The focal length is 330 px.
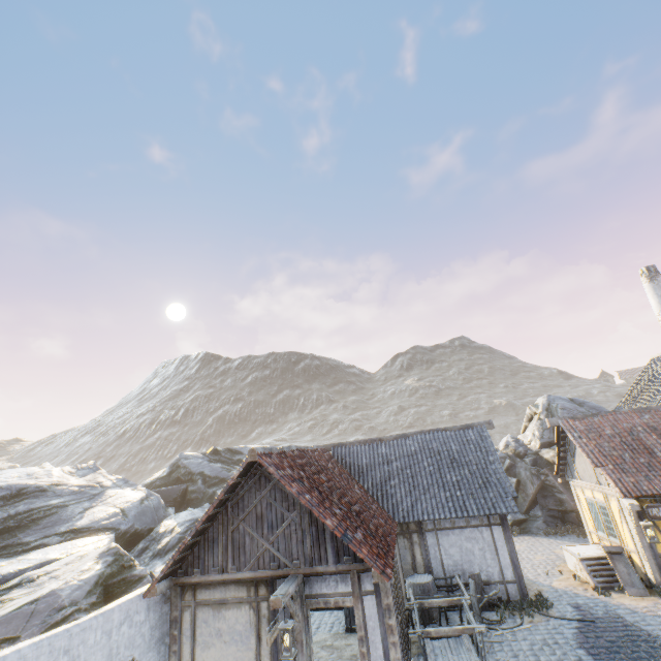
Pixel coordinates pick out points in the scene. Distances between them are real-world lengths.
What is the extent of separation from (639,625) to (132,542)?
21.4 metres

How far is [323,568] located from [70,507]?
17859 mm

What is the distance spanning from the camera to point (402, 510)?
1246cm

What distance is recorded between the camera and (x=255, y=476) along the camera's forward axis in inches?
359

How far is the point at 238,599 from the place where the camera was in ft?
27.9

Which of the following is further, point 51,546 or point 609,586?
point 51,546

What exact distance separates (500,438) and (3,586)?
2434 inches

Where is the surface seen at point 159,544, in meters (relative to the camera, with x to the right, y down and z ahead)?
(-9.05, 11.35, 17.50)

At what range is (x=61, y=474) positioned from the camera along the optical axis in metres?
21.3

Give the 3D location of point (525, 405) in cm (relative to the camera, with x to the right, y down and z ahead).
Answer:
(4425, 1702, 7512)

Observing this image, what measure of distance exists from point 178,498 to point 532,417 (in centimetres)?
2646

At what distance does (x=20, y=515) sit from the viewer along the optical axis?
1670 cm

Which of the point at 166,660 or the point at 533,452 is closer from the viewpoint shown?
the point at 166,660

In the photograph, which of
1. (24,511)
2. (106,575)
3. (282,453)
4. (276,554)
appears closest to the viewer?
(276,554)

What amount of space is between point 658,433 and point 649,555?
15.6 ft

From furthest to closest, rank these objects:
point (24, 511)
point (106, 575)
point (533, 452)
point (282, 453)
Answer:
point (533, 452) → point (24, 511) → point (106, 575) → point (282, 453)

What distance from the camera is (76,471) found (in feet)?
73.6

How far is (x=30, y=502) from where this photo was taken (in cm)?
1767

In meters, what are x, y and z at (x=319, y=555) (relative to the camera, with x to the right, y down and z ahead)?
(-0.27, 5.59, 8.23)

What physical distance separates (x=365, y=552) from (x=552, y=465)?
18075 millimetres

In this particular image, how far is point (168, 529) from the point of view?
61.0 feet

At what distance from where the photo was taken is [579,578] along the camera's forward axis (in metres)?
12.5

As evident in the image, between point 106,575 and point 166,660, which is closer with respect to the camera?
point 166,660
